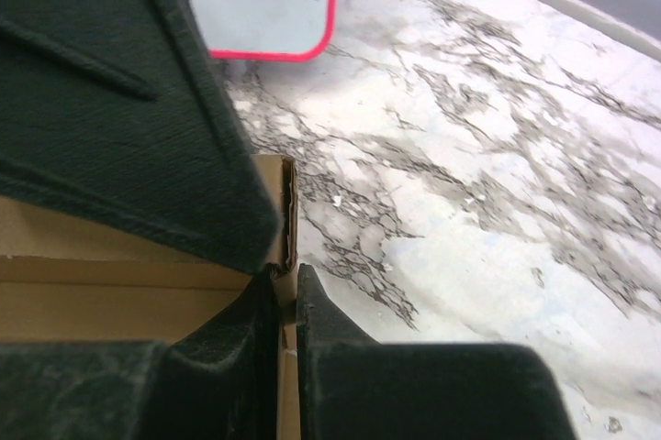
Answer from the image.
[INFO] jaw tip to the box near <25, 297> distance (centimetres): 10.1
